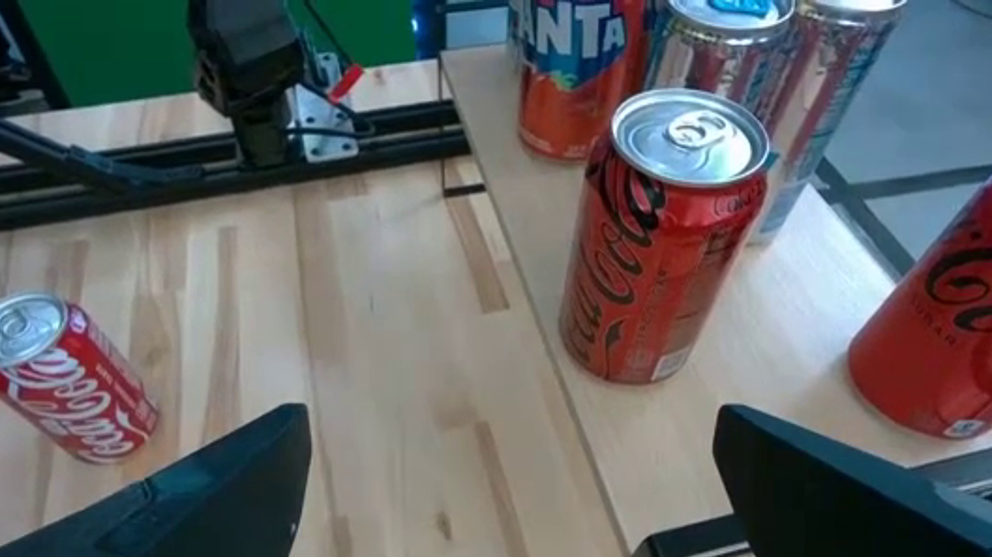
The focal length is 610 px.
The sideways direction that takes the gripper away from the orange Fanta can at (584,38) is left.
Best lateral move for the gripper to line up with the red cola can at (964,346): right.
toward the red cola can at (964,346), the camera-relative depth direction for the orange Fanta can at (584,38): closer
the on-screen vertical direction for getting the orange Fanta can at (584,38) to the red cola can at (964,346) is down
